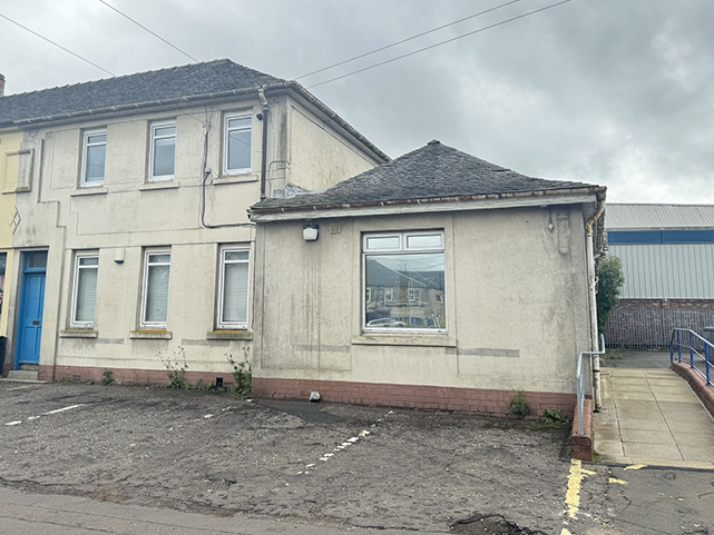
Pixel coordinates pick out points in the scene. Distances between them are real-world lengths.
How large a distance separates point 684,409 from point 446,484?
5.17 meters

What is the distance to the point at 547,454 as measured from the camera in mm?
6625

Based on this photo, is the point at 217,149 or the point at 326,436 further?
the point at 217,149

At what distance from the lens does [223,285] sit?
1157cm

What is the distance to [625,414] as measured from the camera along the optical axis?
868 centimetres

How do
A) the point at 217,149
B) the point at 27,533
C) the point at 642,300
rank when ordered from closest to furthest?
1. the point at 27,533
2. the point at 217,149
3. the point at 642,300

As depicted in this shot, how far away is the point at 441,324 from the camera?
9033 millimetres

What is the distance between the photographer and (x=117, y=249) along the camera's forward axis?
12.3 metres

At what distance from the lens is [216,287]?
11.5 metres

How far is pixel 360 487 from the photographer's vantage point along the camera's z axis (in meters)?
5.52

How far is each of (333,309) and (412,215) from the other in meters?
2.04

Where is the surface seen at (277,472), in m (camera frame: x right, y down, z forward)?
(-0.84, 2.18, 6.01)

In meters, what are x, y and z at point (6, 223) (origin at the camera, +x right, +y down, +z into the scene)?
(-8.55, -1.09, 13.48)

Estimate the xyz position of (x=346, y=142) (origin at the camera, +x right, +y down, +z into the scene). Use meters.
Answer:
(-0.26, -3.21, 14.61)

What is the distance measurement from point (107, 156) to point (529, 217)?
9430 mm

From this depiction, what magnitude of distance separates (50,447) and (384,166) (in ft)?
25.0

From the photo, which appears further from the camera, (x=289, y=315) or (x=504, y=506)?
(x=289, y=315)

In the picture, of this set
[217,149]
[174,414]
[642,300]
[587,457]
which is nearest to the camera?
[587,457]

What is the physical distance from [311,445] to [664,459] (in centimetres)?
403

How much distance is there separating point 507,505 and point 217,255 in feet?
26.6

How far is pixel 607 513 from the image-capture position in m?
4.87

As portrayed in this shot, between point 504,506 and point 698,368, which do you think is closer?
point 504,506

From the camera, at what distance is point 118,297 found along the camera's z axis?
1214 centimetres
